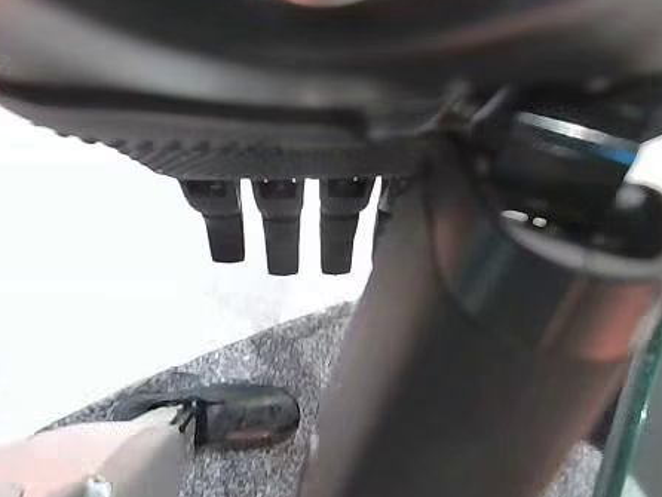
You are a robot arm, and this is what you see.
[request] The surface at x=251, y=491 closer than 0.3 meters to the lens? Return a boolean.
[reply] false
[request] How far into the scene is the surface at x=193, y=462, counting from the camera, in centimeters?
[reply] Close to 46.7 centimeters.
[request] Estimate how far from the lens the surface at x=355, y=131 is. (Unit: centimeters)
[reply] The depth is 6.4 centimeters.
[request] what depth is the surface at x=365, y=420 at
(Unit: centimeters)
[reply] About 8.1 centimeters from the camera.
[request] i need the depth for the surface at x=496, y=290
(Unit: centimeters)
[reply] Depth: 6.0 centimeters.
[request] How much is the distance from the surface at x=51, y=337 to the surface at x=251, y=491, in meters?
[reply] I get 0.282 meters.
